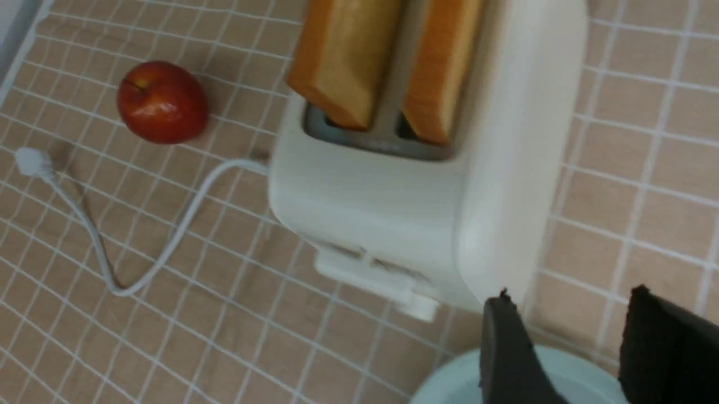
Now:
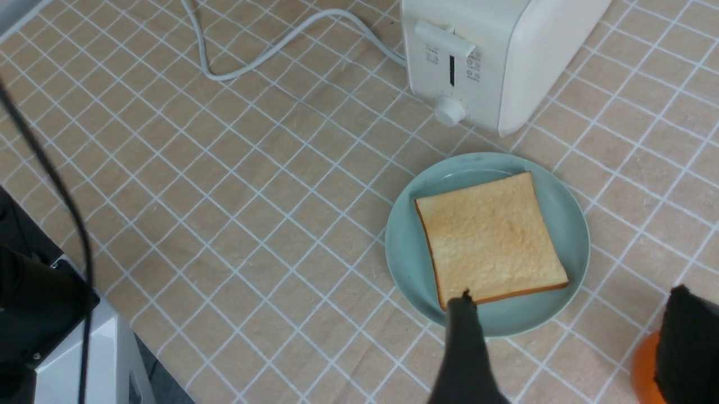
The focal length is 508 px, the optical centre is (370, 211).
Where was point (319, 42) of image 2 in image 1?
[230, 205]
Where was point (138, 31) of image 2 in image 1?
[30, 244]
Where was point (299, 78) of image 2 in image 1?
[218, 265]
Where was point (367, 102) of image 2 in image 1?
[311, 283]
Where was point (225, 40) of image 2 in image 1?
[123, 232]
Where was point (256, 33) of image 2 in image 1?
[155, 212]
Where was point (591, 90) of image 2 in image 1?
[608, 186]
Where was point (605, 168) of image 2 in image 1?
hidden
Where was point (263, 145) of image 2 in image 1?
[201, 381]
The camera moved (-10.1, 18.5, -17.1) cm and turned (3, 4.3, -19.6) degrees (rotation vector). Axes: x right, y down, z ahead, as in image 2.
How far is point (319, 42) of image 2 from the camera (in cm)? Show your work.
In image 1: (230, 205)
Lens distortion: small
Corrected for the turn = (230, 205) rotated by (-3, -4.3, 19.6) degrees = (195, 177)
Disparity in y = 177 - 42 = 135 px
Pixels from centre = 177 - 211 = -34 px
Depth = (focal length × move down - pixels from centre × move ahead) / disparity = (508 × 18.5 - (-34) × (-17.1)) / 135 = (9398 - 581.4) / 135 = 8816.6 / 135 = 65.3 cm
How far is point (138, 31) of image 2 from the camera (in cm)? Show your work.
In image 1: (30, 244)
Lens distortion: small
Corrected for the turn = (30, 244) rotated by (-3, -4.3, 19.6) degrees = (-22, 144)
Disparity in x = -22 - 138 = -160 px
Pixels from centre = -22 - 370 = -392 px
Depth = (focal length × move right - pixels from centre × move ahead) / disparity = (508 × (-10.1) - (-392) × (-17.1)) / (-160) = (-5130.8 - 6703.2) / (-160) = -11834 / (-160) = 74.0 cm
